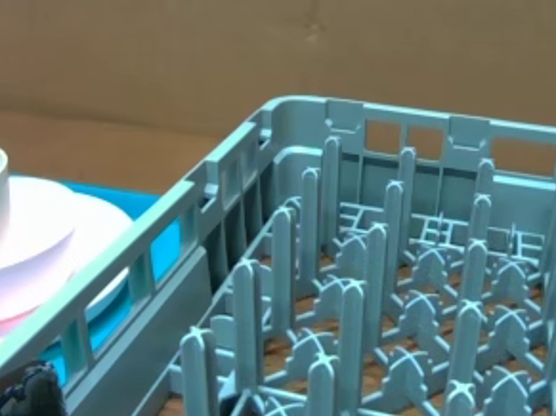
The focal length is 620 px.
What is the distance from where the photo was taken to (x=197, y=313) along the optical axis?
373mm

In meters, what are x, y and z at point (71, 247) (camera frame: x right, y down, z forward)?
(-0.132, 0.025, 0.425)

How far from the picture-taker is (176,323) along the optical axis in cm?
34.9

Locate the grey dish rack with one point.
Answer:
[514, 304]

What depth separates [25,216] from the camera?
0.398m

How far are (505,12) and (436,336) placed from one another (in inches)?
12.51

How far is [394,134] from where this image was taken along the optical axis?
478 mm

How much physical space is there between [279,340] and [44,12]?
1.567ft

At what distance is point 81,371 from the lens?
27.3 cm

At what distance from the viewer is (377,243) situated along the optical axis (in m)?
0.343

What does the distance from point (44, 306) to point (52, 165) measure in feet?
1.269

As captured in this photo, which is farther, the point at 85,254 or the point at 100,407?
the point at 85,254

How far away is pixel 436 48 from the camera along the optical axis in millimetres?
554

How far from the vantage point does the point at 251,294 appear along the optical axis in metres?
0.309

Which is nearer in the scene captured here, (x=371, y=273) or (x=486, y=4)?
(x=371, y=273)

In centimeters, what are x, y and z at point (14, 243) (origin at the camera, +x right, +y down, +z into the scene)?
(-14.9, 1.9, 37.9)

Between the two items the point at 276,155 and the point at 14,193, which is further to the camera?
the point at 276,155

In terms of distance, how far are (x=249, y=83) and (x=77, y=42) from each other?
19.3 centimetres
